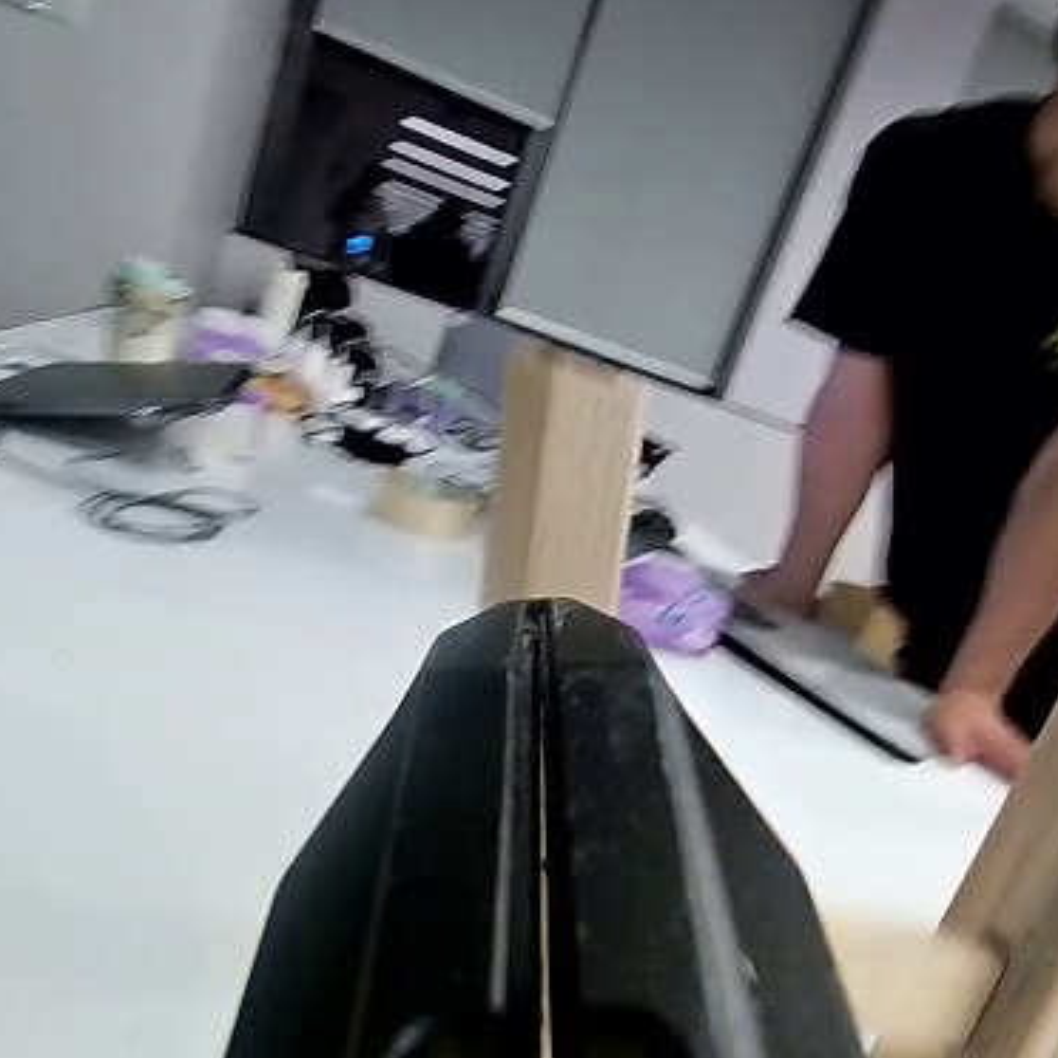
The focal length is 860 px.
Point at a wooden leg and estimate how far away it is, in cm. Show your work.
Position in the image: (561, 499)
Edges: (498, 471), (631, 488)
Span in the image = √((631 − 498)² + (488 − 471)²) = 134 px
Actual span ≈ 2.3 cm
Depth = focal length × actual span / span in the image = 860 × 2.3 / 134 = 14.8 cm
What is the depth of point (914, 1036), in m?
0.200
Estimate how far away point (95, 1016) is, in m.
0.264
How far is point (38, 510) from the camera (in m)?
0.622
